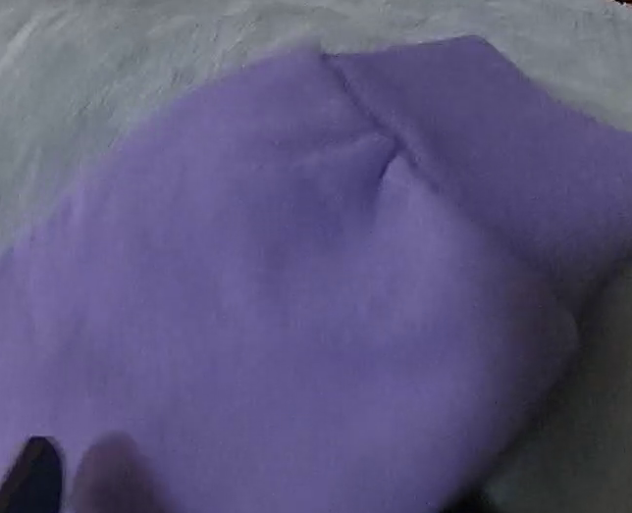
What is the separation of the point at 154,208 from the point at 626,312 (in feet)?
0.353

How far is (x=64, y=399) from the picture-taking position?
0.442ft

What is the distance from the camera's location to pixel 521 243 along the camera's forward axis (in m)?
0.104

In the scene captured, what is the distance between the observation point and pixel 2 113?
23.3 cm

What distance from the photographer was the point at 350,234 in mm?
117

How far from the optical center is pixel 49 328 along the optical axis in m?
0.147

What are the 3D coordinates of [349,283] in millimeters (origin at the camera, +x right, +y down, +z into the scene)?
(6, 5, 113)

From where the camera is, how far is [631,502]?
0.291 ft

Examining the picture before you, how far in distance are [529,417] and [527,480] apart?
14mm

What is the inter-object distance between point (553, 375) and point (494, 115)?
0.059 metres

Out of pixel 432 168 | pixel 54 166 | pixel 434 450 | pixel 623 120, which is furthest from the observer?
pixel 54 166

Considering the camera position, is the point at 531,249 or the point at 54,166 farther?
the point at 54,166

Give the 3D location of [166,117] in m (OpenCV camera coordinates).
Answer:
(-0.039, -0.037, 0.153)

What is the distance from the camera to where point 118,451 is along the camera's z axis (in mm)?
120

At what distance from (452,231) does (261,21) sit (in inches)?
5.08

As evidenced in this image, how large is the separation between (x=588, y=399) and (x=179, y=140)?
0.110 metres

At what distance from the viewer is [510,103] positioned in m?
0.127

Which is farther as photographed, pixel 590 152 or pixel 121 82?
pixel 121 82

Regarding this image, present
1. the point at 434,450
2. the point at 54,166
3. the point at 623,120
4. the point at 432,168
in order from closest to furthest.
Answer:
1. the point at 434,450
2. the point at 432,168
3. the point at 623,120
4. the point at 54,166

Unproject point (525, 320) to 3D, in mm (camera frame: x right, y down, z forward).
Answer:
(34, 10, 92)

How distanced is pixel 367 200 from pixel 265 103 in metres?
0.039

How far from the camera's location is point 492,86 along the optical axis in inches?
5.19

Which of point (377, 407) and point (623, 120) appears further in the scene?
point (623, 120)
